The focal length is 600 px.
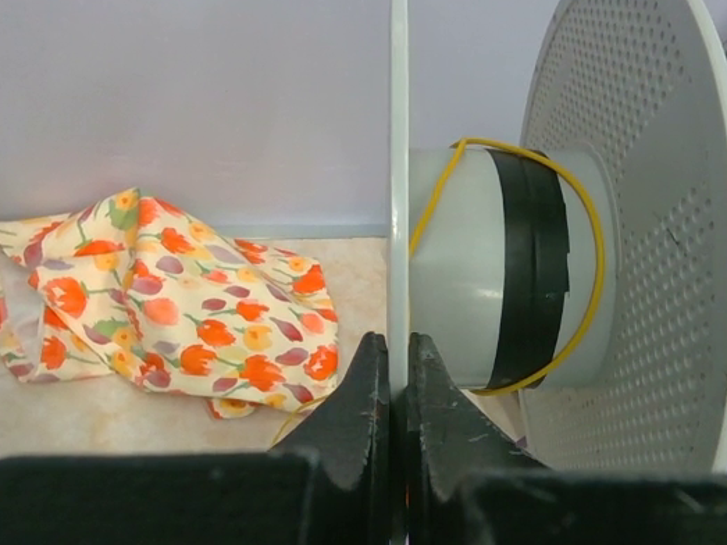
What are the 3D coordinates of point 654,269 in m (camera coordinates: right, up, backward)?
(0.069, 0.001, -0.139)

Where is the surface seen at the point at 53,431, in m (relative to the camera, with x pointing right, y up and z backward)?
(-0.277, -0.143, -0.554)

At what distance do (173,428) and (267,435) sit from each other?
0.09m

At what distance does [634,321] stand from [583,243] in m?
0.03

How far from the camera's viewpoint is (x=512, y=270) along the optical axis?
0.17m

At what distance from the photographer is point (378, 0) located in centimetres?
59.6

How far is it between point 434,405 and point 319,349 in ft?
1.79

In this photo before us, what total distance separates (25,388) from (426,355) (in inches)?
21.89

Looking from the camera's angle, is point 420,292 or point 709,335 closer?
point 709,335

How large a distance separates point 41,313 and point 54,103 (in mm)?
201

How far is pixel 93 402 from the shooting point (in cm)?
58.2

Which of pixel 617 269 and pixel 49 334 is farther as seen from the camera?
pixel 49 334

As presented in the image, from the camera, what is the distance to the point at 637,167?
5.77 inches

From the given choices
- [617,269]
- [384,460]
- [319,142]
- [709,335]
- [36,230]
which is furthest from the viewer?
[319,142]

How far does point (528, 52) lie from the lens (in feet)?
2.34

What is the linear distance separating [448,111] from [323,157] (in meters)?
0.17

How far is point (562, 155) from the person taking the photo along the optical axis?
0.18 m

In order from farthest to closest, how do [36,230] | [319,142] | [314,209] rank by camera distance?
1. [314,209]
2. [319,142]
3. [36,230]

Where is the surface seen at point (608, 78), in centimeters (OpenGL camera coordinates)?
(6.9, 5.5, -16.4)

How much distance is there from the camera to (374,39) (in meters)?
0.63

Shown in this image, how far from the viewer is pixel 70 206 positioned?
68.3cm

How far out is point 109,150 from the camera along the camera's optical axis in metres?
0.64
